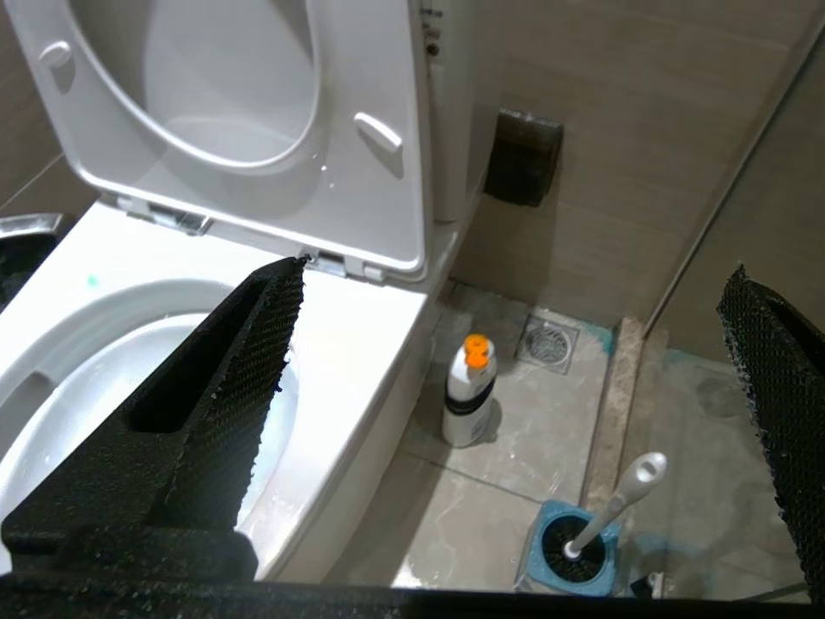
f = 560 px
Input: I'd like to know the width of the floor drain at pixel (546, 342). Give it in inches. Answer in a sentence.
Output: The width of the floor drain at pixel (546, 342) is 3.8 in.
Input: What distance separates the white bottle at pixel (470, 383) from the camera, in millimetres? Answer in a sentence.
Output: From the lens, the white bottle at pixel (470, 383) is about 734 mm away.
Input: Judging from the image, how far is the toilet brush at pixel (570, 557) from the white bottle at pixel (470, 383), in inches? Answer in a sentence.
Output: The Euclidean distance from the toilet brush at pixel (570, 557) to the white bottle at pixel (470, 383) measures 9.6 in.
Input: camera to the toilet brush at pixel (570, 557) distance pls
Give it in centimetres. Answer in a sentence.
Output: The distance between the lens and the toilet brush at pixel (570, 557) is 66.7 cm.
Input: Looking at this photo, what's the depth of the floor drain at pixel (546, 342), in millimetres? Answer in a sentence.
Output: The range from the camera to the floor drain at pixel (546, 342) is 1027 mm.
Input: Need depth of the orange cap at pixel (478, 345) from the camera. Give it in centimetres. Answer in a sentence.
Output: Measured from the camera, the orange cap at pixel (478, 345) is 72.3 cm away.
